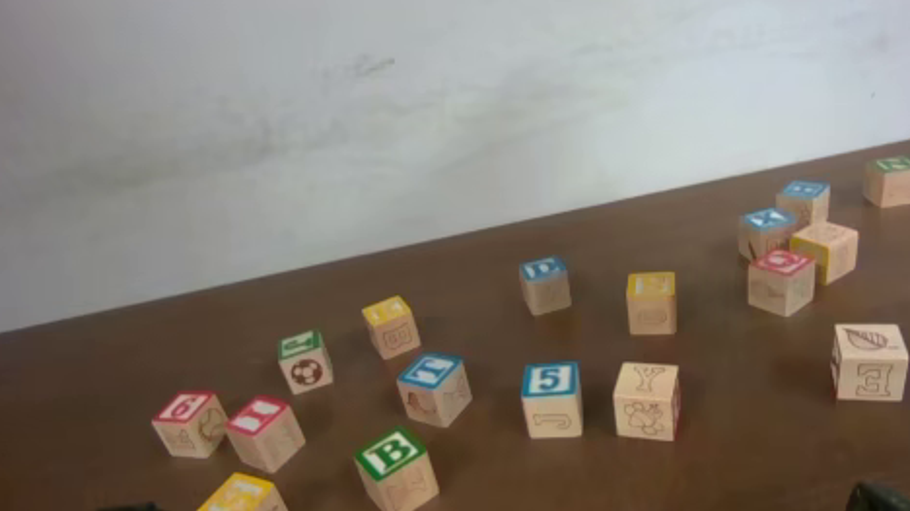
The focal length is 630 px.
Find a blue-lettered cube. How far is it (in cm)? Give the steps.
Pixel: (551, 379)
Edge pixels: (549, 364), (553, 436)
Apparent span = √((553 − 549)² + (436 − 364)²) = 72 px
Real span ≈ 4.0 cm
Depth = focal length × real span / apparent span = 630 × 4.0 / 72 = 35.0 cm
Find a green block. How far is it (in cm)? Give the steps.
Pixel: (395, 451)
Edge pixels: (365, 469), (416, 437)
Apparent span = √((416 − 365)² + (469 − 437)²) = 60 px
Real span ≈ 3.0 cm
Depth = focal length × real span / apparent span = 630 × 3.0 / 60 = 31.5 cm
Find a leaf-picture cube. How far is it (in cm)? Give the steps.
Pixel: (187, 424)
Edge pixels: (188, 393), (188, 455)
Apparent span = 455 − 393 = 62 px
Real span ≈ 3.9 cm
Depth = focal length × real span / apparent span = 630 × 3.9 / 62 = 39.6 cm
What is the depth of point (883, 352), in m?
0.314
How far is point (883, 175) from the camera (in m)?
0.497
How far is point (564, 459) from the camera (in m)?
0.338
